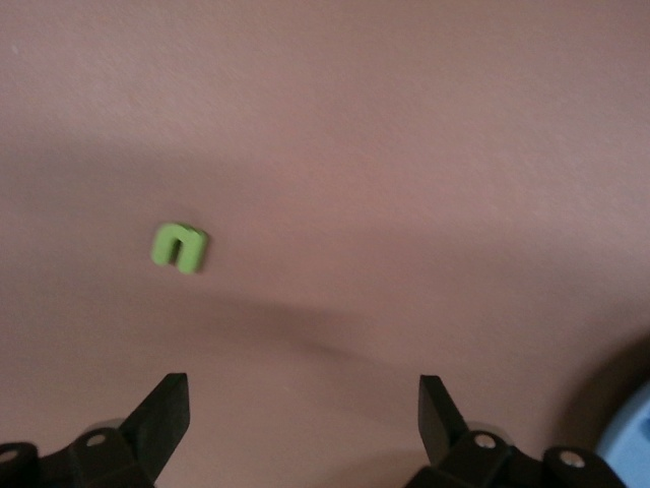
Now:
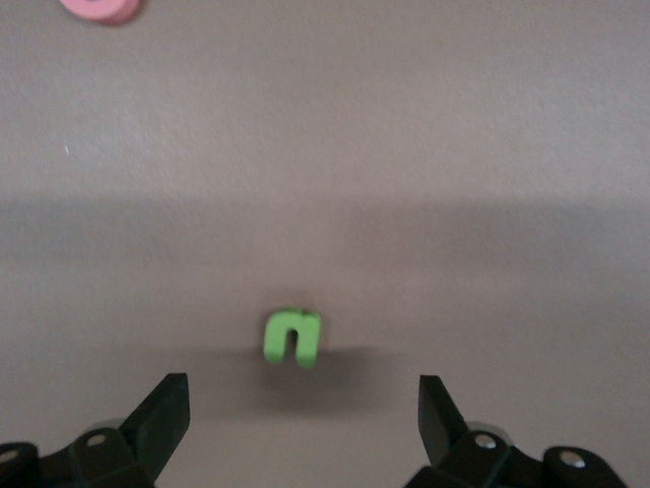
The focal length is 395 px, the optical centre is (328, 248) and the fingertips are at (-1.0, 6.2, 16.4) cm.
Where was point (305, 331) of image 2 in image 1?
[188, 242]
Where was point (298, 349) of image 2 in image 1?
[180, 256]
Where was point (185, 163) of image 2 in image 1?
[115, 83]
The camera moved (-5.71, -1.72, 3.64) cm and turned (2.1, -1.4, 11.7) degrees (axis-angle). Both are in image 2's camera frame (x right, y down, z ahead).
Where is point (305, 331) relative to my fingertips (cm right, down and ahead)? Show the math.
Same point in image 1: (188, 242)
Lens distortion: small
Without the rotation = (188, 242) rotated by (-2.1, 1.4, -11.7) degrees = (202, 284)
Parallax in x = 202 - 305 = -103 px
Pixels from centre = 202 - 328 = -126 px
Depth = (focal length · move right - pixels from centre · move ahead) / parallax = (395 · (-5.71) - (-126) · 3.64) / (-103) = (-2255.45 - (-458.64)) / (-103) = -1796.81 / (-103) = 17.4 cm
Right of the camera = (x - centre x) · depth / focal length = (305 - 328) · 17.4 / 395 = -1.0 cm
Down from the camera = (y - centre y) · depth / focal length = (331 - 248) · 17.4 / 395 = 3.7 cm
From the fingertips = (right, down, depth) - fingertips = (-1.0, 3.7, 17.4) - (-1.0, 6.2, 16.4) = (0.0, -2.5, 1.0) cm
Between the fingers? no
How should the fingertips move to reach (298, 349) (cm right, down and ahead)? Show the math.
Same point in image 1: (180, 256)
Lens distortion: small
Without the rotation = (180, 256) rotated by (-2.1, 1.4, -11.7) degrees = (197, 299)
Parallax in x = 197 - 298 = -101 px
Pixels from centre = 197 - 328 = -131 px
Depth = (focal length · move right - pixels from centre · move ahead) / parallax = (395 · (-5.71) - (-131) · 3.64) / (-101) = (-2255.45 - (-476.84)) / (-101) = -1778.61 / (-101) = 17.6 cm
Right of the camera = (x - centre x) · depth / focal length = (298 - 328) · 17.6 / 395 = -1.3 cm
Down from the camera = (y - centre y) · depth / focal length = (349 - 248) · 17.6 / 395 = 4.5 cm
From the fingertips = (right, down, depth) - fingertips = (-1.3, 4.5, 17.6) - (-1.0, 6.2, 16.4) = (-0.3, -1.7, 1.2) cm
Between the fingers? maybe
